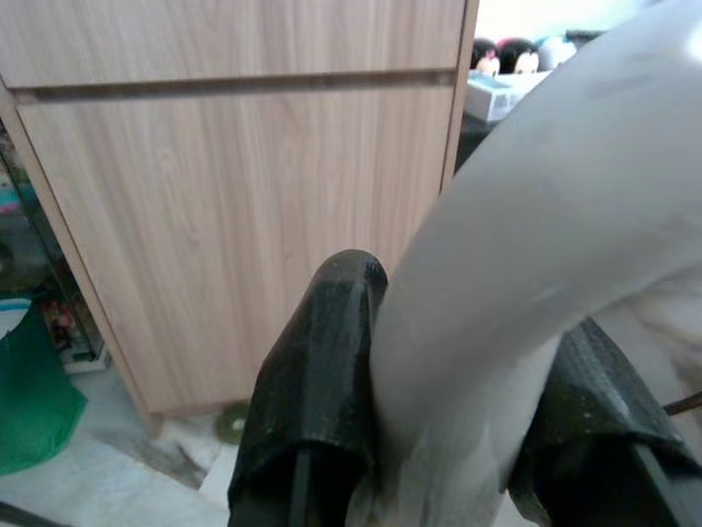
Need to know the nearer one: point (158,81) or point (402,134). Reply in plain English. In the comparison between point (158,81) and point (402,134), the closer to the camera is point (158,81).
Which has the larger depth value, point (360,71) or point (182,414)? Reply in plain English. From the camera's viewpoint, the farther of point (360,71) and point (182,414) is point (182,414).
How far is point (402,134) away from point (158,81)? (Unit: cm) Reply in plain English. A string stretched from point (402,134) to point (158,81) would measure 31.4 cm.
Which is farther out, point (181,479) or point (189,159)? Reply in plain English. Of the two, point (181,479) and point (189,159), the farther is point (181,479).
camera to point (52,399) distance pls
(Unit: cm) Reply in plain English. Along the camera's viewing axis, point (52,399) is 86.2 cm out.
